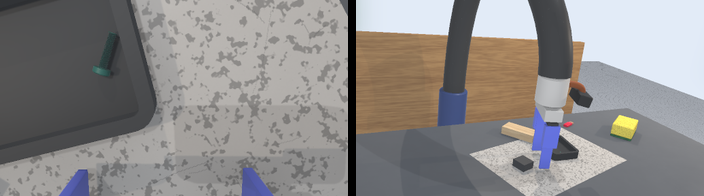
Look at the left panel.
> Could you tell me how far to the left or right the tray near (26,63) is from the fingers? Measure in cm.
Left 6.2 cm.
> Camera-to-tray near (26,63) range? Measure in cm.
14.3 cm.
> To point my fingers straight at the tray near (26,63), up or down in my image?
Up.
